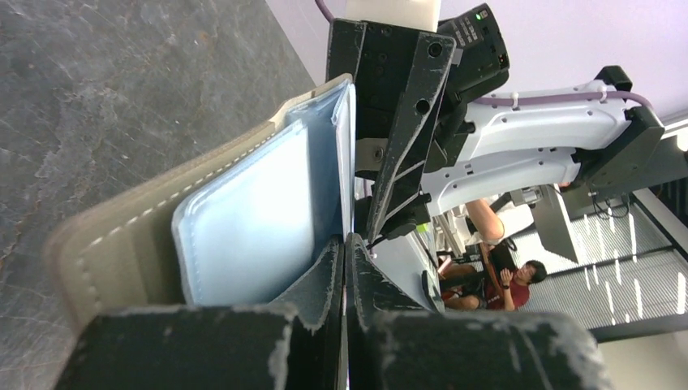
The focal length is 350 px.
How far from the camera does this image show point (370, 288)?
0.287 feet

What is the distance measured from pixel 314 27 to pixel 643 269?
14.692ft

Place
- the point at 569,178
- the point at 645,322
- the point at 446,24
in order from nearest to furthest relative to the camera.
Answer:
1. the point at 446,24
2. the point at 569,178
3. the point at 645,322

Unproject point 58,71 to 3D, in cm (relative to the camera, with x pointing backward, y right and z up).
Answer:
(-23.9, -20.1, 8.6)

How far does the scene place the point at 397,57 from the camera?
21.4 centimetres

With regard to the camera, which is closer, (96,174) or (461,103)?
(96,174)

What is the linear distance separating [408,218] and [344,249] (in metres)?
0.36

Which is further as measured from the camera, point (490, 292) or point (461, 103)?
point (490, 292)

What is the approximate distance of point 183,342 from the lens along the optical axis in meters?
0.03

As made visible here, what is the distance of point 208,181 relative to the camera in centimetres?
8.2

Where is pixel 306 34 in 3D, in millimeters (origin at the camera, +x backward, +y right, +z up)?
(-664, -83, 307)

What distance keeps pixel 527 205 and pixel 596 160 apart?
2.388 ft

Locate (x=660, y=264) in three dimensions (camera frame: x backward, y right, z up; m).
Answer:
(-3.564, 3.195, -0.703)

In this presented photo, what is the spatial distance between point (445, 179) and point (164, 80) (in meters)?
0.34

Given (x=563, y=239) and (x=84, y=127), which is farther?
(x=563, y=239)

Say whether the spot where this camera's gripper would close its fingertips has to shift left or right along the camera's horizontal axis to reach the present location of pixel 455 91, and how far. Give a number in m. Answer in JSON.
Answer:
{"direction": "right", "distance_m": 0.092}

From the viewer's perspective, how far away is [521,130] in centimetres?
36.3

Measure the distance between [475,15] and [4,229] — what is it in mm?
333

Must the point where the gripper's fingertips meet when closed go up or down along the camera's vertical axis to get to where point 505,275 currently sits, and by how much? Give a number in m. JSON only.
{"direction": "down", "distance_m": 0.730}

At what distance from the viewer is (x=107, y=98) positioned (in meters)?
0.27

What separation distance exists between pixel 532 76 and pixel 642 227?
14.296ft

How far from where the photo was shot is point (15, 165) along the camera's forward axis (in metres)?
0.20

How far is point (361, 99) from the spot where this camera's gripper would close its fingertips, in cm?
11.4

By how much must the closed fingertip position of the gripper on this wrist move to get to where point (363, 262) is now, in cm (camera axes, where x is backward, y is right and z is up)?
(4.2, 0.6, -0.2)

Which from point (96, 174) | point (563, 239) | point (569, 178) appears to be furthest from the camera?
point (563, 239)

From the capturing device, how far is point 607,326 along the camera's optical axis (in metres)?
3.47

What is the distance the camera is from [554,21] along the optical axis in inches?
24.35
